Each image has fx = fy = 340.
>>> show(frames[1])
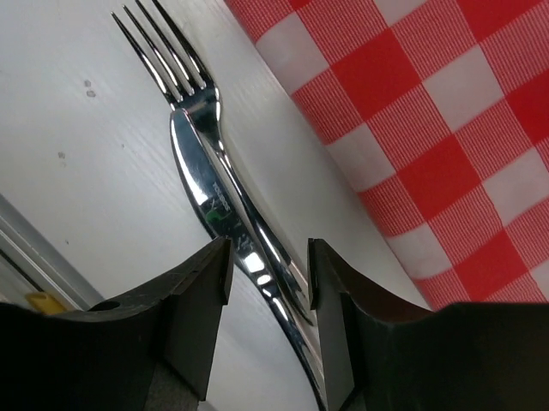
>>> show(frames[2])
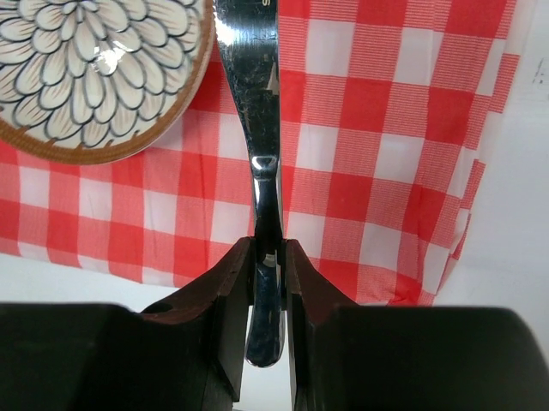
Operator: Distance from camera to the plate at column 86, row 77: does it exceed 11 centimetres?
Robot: Yes.
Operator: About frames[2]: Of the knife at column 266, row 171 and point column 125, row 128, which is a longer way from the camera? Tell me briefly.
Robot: point column 125, row 128
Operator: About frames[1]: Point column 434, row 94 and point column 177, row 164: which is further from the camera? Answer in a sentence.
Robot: Point column 177, row 164 lies farther out.
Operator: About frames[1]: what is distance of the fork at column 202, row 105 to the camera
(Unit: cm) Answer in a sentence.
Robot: It's about 17.1 centimetres away.
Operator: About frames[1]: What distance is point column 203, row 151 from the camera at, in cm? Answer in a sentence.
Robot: Its depth is about 17.7 centimetres.
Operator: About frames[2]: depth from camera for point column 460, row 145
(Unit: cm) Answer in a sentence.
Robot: The depth is 21.3 centimetres.
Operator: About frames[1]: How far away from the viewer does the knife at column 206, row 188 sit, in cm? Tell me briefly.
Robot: About 18.3 centimetres from the camera.
